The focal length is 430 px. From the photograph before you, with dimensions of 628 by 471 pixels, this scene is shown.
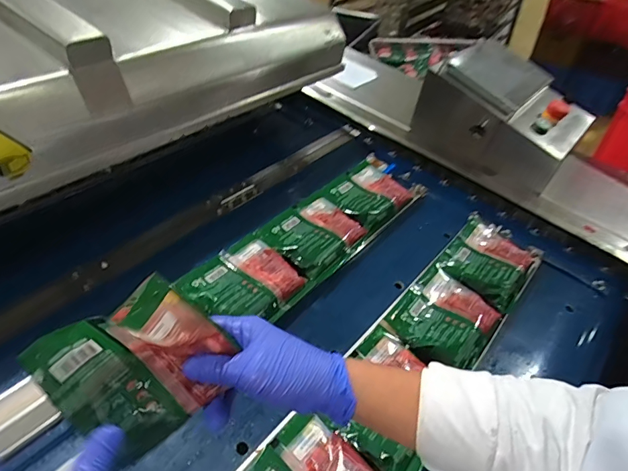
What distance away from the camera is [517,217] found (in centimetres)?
82.3

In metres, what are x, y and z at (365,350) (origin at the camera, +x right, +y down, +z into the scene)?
(0.066, 0.146, 0.546)

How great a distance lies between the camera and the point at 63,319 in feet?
1.92

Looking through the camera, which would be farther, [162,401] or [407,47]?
[407,47]

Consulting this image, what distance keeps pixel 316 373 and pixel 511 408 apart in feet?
0.47

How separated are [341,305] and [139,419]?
0.35m

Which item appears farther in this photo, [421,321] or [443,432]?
[421,321]

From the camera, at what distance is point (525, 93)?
101.8cm

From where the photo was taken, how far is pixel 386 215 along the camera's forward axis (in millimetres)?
743

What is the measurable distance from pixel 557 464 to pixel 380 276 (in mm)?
388

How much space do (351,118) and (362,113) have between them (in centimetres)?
3.3

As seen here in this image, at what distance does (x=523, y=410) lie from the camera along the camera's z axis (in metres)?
0.31

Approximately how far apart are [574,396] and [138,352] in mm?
320

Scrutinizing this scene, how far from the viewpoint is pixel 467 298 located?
24.50 inches

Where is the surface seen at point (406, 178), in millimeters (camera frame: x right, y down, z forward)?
(188, -116, 872)

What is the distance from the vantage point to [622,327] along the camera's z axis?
0.80 metres

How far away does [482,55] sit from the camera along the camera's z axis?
0.99m

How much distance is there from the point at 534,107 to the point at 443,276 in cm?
50.5

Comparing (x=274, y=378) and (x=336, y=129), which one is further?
(x=336, y=129)

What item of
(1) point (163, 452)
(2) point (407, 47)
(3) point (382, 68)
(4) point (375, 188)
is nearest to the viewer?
(1) point (163, 452)

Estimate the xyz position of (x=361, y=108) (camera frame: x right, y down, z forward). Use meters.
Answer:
(0.111, -0.294, 1.000)

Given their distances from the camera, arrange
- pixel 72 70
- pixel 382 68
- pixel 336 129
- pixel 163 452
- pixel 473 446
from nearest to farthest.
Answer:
pixel 473 446, pixel 163 452, pixel 72 70, pixel 336 129, pixel 382 68

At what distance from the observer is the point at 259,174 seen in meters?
0.78
